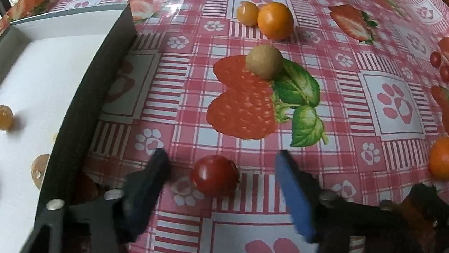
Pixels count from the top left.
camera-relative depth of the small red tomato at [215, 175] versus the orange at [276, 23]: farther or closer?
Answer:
closer
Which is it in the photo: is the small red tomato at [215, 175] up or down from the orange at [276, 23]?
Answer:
down
